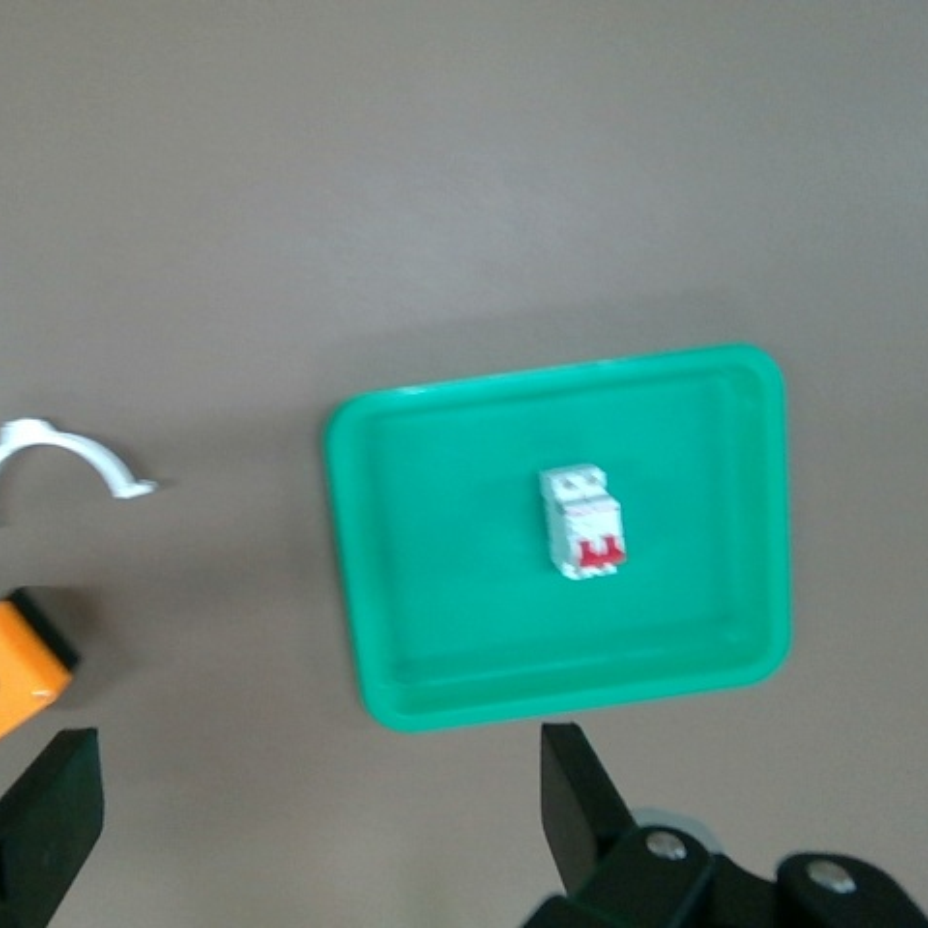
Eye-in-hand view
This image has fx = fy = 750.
Query: how far do I still have to push forward to be even with the green tray at pixel [474, 633]
Measure in centimeters.
Result: Approx. 41.4 centimeters.
Query: Determine the left-right offset of the green tray at pixel [474, 633] from the fingertips. Measure in centimeters.
Result: 9.7 centimeters right, approximately.
